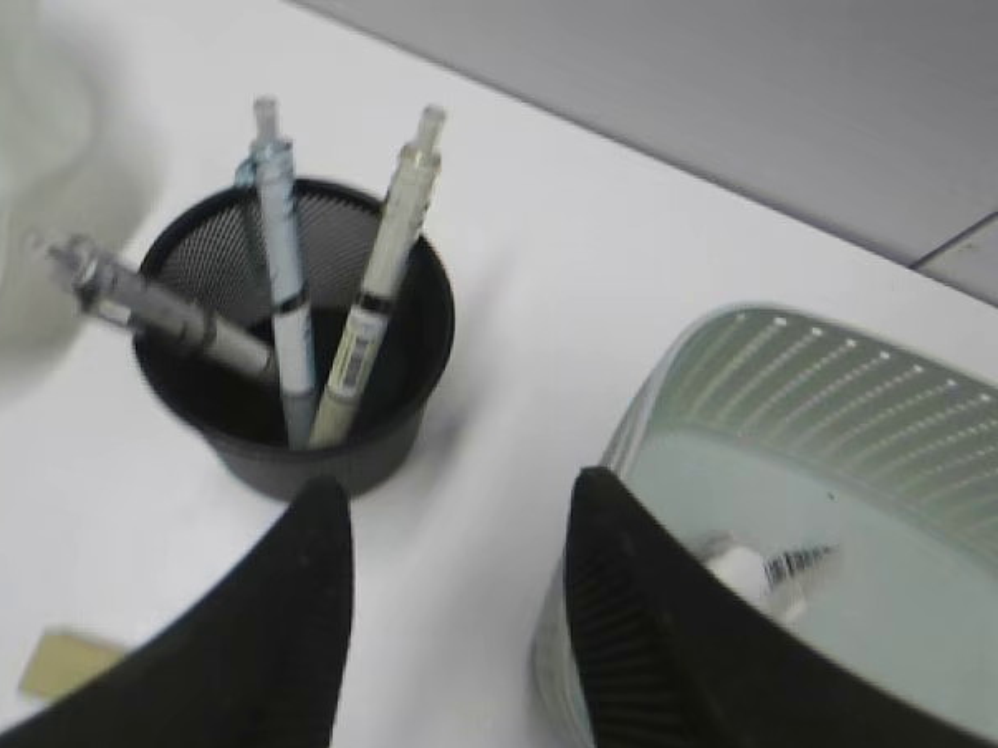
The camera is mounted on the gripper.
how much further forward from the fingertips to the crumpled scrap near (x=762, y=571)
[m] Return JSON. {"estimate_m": 0.143}
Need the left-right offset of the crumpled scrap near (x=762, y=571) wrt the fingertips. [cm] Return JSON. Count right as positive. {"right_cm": 11.3}
